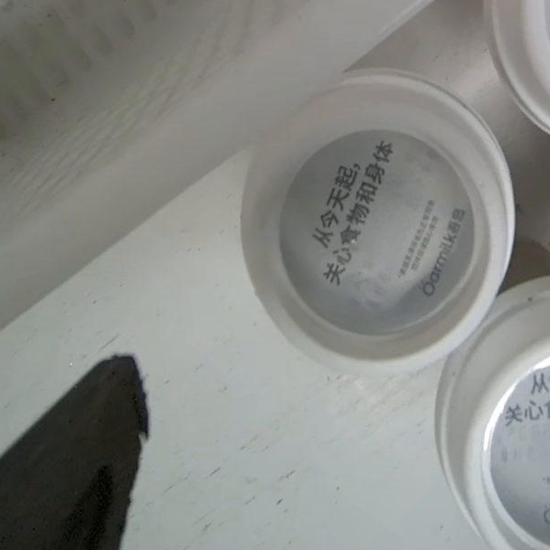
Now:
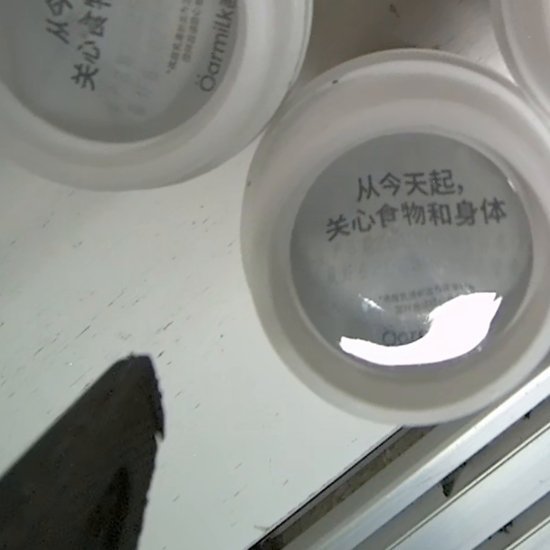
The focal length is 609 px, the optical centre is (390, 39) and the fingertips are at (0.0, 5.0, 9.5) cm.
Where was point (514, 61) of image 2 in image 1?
out of view
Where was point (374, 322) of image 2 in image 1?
[539, 500]
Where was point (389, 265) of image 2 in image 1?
out of view
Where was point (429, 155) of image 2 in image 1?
out of view
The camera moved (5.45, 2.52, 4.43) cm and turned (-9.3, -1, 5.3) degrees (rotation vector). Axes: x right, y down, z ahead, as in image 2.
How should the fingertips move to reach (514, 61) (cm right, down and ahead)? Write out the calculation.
Match in image 1: out of view, so can't triangulate
Estimated depth ~ 12.2 cm
Right of the camera = (x - centre x) * depth / focal length = (514 - 390) * 12.2 / 609 = 2.5 cm
Down from the camera = (y - centre y) * depth / focal length = (61 - 39) * 12.2 / 609 = 0.4 cm
From the fingertips = (right, down, depth) - fingertips = (2.5, 0.4, 12.2) - (0.0, 5.0, 9.5) = (2.5, -4.6, 2.7) cm
Between the fingers? no
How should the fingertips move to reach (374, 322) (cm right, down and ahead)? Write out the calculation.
Match in image 1: (539, 500)
Lens distortion: small
With the camera's turn undone = (539, 500) rotated by (9.3, 1, -5.3) degrees = (569, 348)
Parallax in x = 569 - 374 = 195 px
Pixels from centre = 569 - 390 = 179 px
Depth = (focal length * move right - pixels from centre * move ahead) / parallax = (609 * 5.45 - 179 * 4.43) / 195 = (3319.05 - 792.97) / 195 = 2526.08 / 195 = 13.0 cm
Right of the camera ~ -0.3 cm
Down from the camera ~ 5.7 cm
From the fingertips = (right, down, depth) - fingertips = (-0.3, 5.7, 13.0) - (0.0, 5.0, 9.5) = (-0.3, 0.7, 3.5) cm
Between the fingers? no
